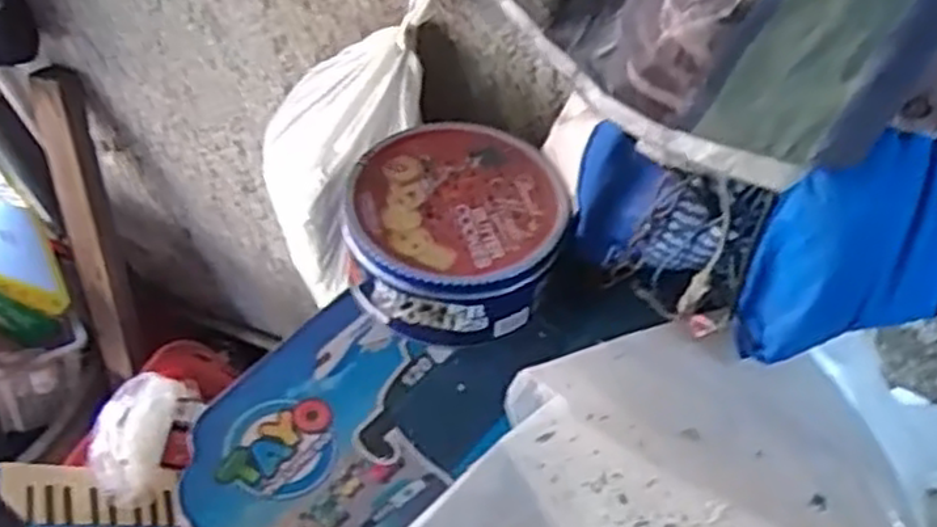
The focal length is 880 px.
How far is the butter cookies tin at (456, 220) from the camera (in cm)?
76.5
